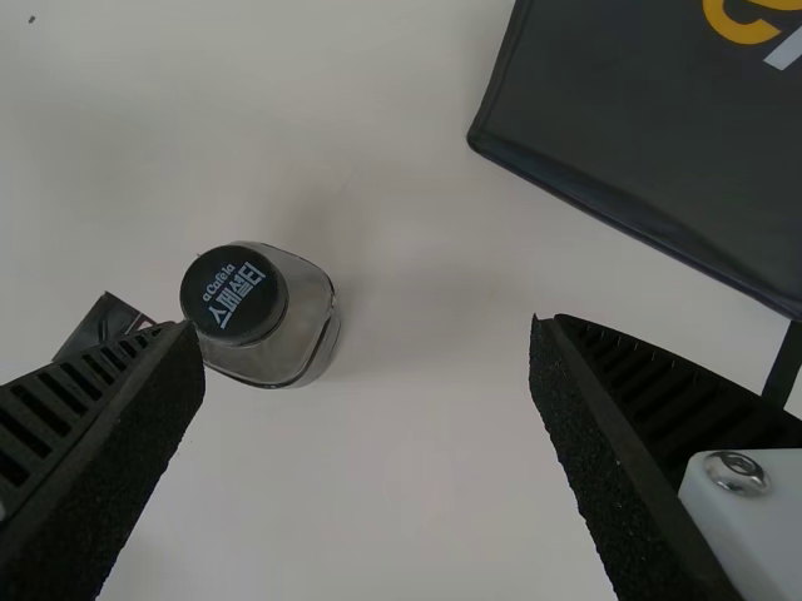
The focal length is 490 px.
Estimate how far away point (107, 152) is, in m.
0.378
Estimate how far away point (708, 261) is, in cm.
36.1
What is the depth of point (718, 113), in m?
0.238
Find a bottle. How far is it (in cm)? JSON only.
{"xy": [298, 328], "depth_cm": 22.5}
